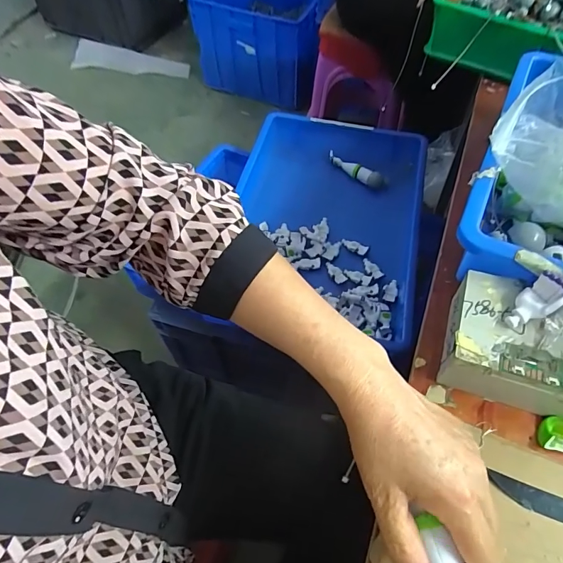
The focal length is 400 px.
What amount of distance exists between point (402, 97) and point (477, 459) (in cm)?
142.7

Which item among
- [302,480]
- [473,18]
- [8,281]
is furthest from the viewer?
[473,18]

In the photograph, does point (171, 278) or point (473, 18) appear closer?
point (171, 278)

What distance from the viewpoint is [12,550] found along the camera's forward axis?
18.1cm

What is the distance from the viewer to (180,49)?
2120 mm

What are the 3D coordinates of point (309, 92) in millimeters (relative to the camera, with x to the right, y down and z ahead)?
(121, -761, 1695)

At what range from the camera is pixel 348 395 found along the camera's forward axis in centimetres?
24.1

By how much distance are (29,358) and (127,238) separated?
10.1 cm

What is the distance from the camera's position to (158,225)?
27.4 centimetres

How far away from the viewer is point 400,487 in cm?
22.0

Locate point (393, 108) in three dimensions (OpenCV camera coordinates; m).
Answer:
(0.416, -0.626, 1.496)

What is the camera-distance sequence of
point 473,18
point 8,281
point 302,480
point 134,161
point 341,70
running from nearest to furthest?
point 8,281
point 134,161
point 302,480
point 473,18
point 341,70

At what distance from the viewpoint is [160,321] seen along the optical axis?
2.971 ft

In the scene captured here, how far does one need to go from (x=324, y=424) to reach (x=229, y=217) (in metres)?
0.257

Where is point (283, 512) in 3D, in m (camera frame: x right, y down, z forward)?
(0.003, 0.250, 0.416)

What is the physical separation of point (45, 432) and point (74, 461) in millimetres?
28

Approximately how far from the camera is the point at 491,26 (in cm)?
59.4

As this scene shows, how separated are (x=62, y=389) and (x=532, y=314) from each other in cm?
33.2

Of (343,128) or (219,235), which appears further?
(343,128)

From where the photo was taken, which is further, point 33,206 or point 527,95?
point 527,95

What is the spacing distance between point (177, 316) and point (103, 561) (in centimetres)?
63.9

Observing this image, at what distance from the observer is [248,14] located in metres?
1.633

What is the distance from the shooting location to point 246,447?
43.0cm
